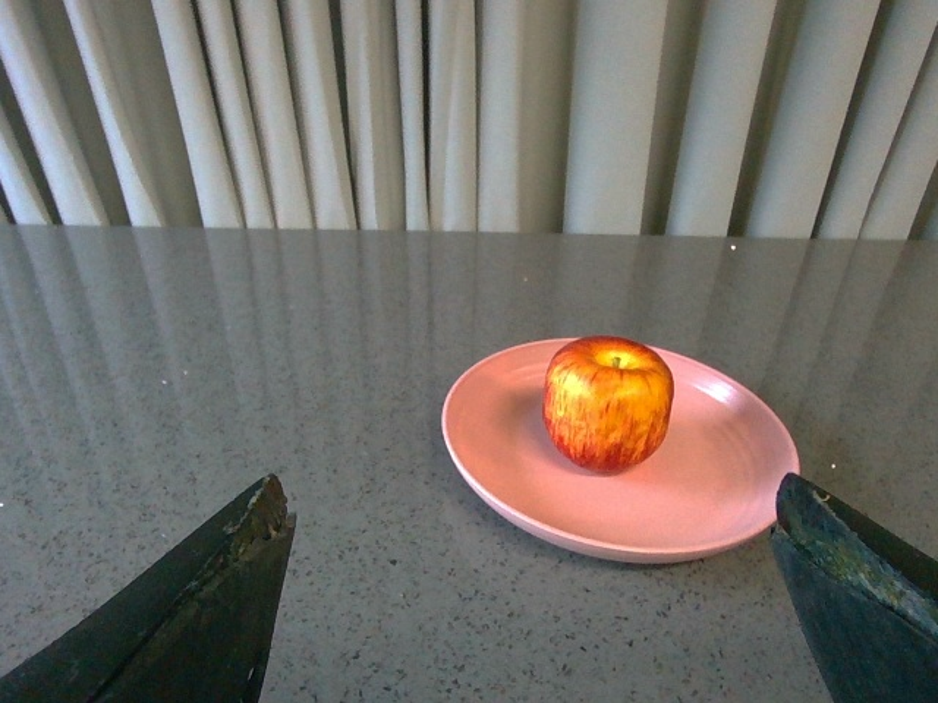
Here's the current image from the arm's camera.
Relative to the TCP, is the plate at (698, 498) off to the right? yep
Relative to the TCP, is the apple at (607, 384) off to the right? yep
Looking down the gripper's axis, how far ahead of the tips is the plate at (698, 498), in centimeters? roughly 15.6 centimeters
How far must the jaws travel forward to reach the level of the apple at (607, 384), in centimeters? roughly 17.2 centimeters
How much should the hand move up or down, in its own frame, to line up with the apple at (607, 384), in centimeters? down by 8.9 centimeters
